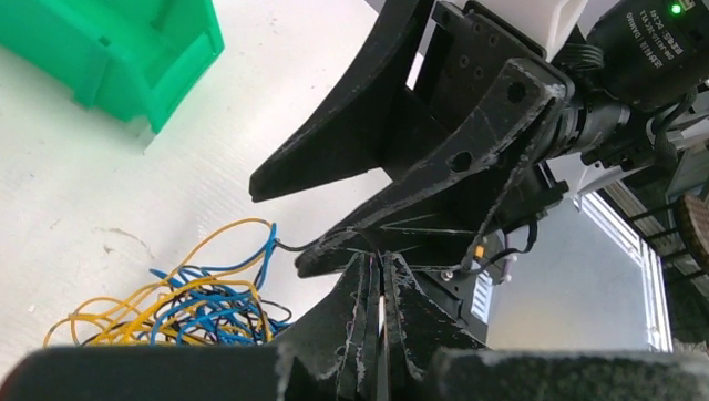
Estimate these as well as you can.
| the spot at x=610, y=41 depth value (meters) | 0.225 |
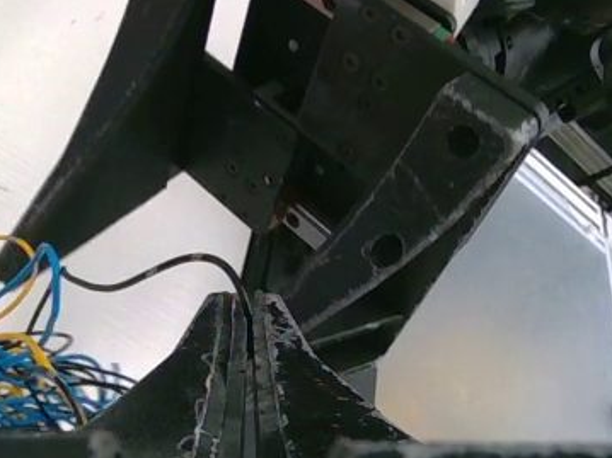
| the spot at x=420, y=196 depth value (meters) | 0.181 |
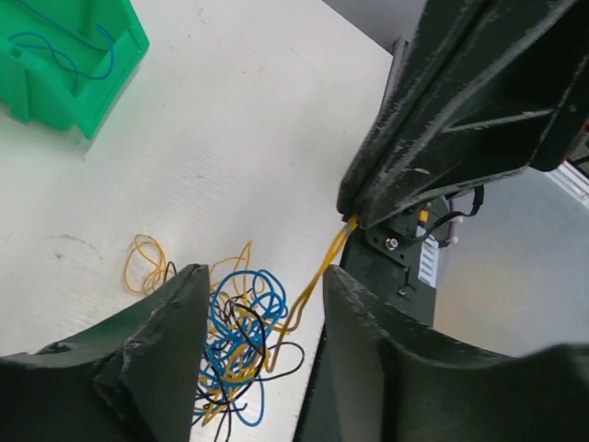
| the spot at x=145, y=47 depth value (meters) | 0.360 |
